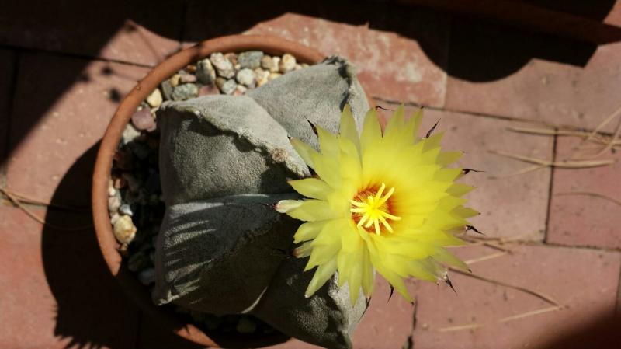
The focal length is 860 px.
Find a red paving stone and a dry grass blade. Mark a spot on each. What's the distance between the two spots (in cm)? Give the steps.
Red paving stone: pixel (504, 189), depth ~ 58.0 cm
Dry grass blade: pixel (556, 162), depth ~ 59.0 cm
Offset in the image plane ~ 4.2 cm
Depth offset = 59.0 - 58.0 = 1.0 cm
Distance = sqrt(offset in the image plane**2 + depth offset**2) = sqrt(4.2**2 + 1.0**2) = 4.3 cm
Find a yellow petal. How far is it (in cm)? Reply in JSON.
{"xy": [313, 211], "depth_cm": 27.8}
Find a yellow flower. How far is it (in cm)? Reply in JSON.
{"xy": [377, 205], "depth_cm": 28.8}
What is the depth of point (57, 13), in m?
0.505
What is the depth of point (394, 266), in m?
0.279
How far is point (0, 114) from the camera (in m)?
0.500
